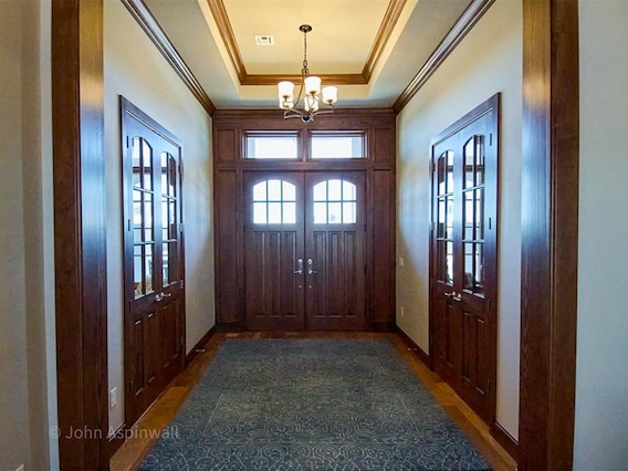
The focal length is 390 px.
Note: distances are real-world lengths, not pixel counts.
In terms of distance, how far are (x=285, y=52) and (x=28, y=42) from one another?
319 cm

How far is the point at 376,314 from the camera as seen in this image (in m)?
5.79

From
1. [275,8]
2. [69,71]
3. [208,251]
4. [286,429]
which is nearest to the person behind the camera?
[69,71]

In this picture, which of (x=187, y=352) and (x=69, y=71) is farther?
(x=187, y=352)

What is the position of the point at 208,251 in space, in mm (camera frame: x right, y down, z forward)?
(-1460, 222, 5336)

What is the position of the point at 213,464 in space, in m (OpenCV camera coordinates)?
(-0.64, 1.47, 2.47)

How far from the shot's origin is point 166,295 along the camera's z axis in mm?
3632

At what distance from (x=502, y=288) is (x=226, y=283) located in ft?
12.9

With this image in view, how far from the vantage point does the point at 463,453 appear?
2644 millimetres

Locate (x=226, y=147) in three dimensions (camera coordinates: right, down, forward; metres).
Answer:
(-1.29, -1.28, 5.67)

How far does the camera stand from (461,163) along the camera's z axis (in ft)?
11.5

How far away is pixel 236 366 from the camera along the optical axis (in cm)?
427

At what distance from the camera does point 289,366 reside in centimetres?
429

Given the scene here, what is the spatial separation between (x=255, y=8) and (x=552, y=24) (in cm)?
261

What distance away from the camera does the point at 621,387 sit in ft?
5.88

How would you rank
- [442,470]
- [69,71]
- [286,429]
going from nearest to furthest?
[69,71], [442,470], [286,429]

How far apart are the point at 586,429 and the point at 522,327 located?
1.61 feet

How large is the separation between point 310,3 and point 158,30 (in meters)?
1.33

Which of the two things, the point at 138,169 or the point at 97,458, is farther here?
the point at 138,169

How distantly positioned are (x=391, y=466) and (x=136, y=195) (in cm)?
266

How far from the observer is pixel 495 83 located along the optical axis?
286 centimetres

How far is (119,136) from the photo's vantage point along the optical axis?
2.74 m
